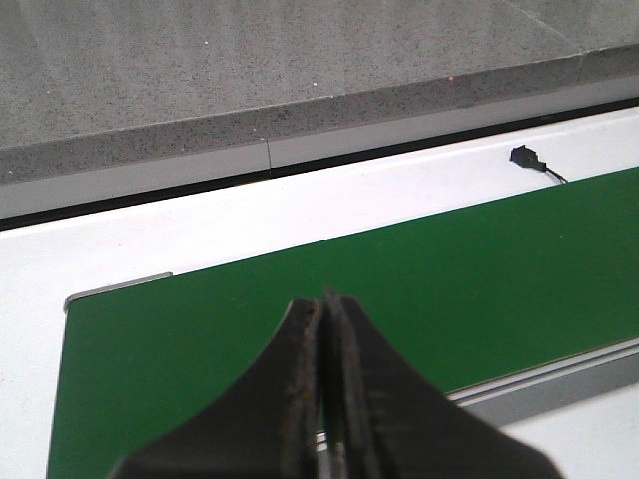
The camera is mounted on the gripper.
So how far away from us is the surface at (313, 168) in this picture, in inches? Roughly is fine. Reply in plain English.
Close to 23 in.
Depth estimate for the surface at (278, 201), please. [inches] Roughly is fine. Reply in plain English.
It's about 21 in away.
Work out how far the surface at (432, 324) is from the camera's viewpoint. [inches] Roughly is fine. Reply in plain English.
13 in.
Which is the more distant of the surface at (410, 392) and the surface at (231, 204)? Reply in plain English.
My answer is the surface at (231, 204).
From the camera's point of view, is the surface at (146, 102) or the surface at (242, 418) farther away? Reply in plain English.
The surface at (146, 102) sits farther back.
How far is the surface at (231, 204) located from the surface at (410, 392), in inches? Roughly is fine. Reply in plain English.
Around 19 in, point to point.
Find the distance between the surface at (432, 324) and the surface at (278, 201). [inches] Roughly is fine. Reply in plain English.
10 in
